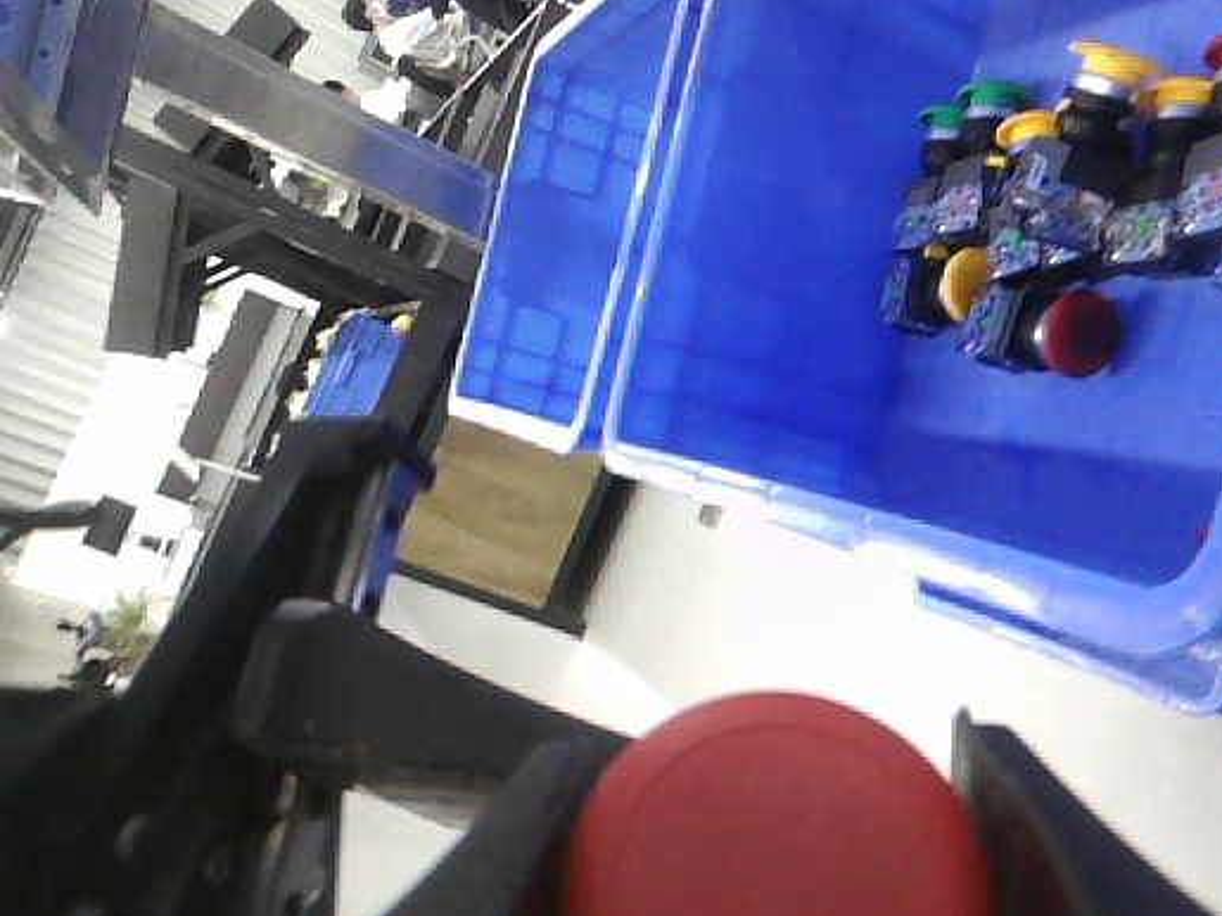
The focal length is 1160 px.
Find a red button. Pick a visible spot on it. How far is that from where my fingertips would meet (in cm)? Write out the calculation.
Where the fingertips would meet: at (775, 819), depth ≈ 11.7 cm
Red button: at (777, 891), depth ≈ 10.1 cm
Ahead = object depth - fingertip depth = 10.1 - 11.7 = -1.6 cm
Right of the fingertips ≈ 0.0 cm
Down from the fingertips ≈ 0.2 cm
Total distance = √(ahead² + right² + down²) = √((-1.6)² + 0.0² + 0.2²) = 1.6 cm
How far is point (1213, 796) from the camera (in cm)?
122.8
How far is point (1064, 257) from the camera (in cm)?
51.4
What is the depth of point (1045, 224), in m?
0.490
